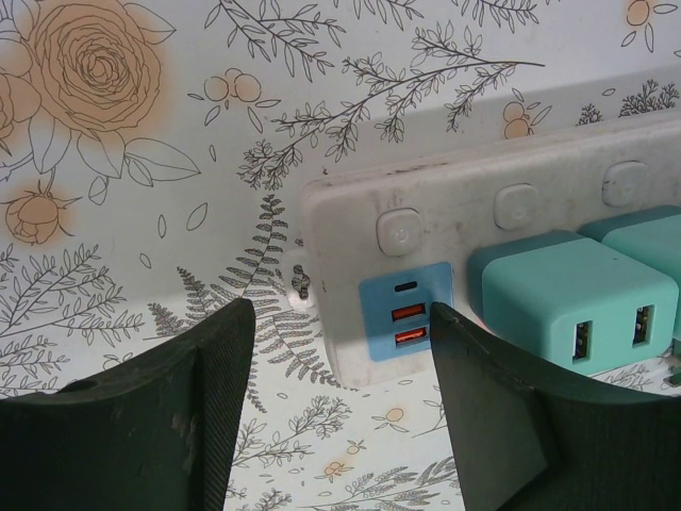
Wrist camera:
The real-world distance between the spot at (302, 164) and the spot at (264, 394) is approximately 4 in.
Taking depth into account, the spot at (344, 336) and the spot at (528, 70) are 5 in apart.
Looking through the camera, the spot at (264, 394) is about 7 in away.
From the viewpoint of this photo, the spot at (528, 70) is 6 in away.
Along the camera's viewing axis, the spot at (584, 40) is 6 in out.
The distance between the camera and the spot at (302, 164) comes out to 6 in.
The camera is separated from the spot at (404, 368) by 6 in.
The spot at (610, 60) sits 6 in from the camera.
